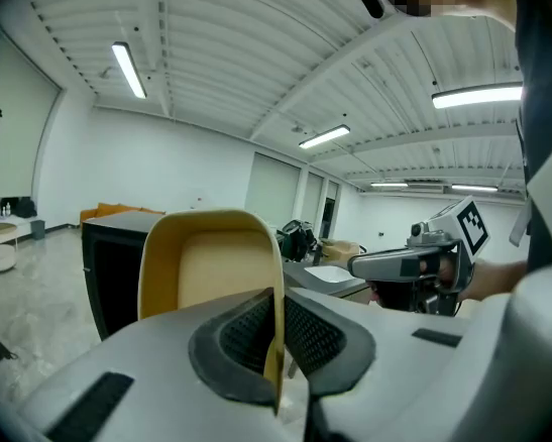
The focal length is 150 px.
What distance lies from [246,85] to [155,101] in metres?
2.10

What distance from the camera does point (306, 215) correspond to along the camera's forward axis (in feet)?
15.88

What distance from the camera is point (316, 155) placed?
4.04 metres

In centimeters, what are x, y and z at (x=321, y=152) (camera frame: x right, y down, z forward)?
(124.9, -186.4, 385.2)

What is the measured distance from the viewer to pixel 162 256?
135 millimetres

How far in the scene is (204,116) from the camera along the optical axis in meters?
2.90

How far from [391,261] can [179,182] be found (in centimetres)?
375.0

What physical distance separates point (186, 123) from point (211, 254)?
13.487 feet

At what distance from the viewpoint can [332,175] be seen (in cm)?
492.1

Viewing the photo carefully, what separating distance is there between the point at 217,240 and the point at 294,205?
14.776 ft

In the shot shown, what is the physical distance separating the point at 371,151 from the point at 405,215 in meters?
2.75

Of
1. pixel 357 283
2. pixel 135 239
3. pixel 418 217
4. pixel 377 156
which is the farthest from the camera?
pixel 418 217

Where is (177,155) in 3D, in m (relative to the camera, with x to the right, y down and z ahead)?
(-2.220, -1.438, 2.888)

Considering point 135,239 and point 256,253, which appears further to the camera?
point 135,239

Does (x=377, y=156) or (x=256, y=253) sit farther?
(x=377, y=156)

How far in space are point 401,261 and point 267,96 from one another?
289.2 cm

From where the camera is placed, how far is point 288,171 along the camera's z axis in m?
4.37

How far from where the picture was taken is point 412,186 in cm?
356.7

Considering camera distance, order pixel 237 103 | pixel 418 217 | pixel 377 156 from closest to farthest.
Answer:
pixel 237 103 < pixel 377 156 < pixel 418 217

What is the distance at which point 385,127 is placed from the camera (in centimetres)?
204.3

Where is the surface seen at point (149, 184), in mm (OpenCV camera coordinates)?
(-2726, -766, 2684)

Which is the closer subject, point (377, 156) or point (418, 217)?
point (377, 156)

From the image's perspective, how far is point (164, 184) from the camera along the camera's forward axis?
2.85 meters
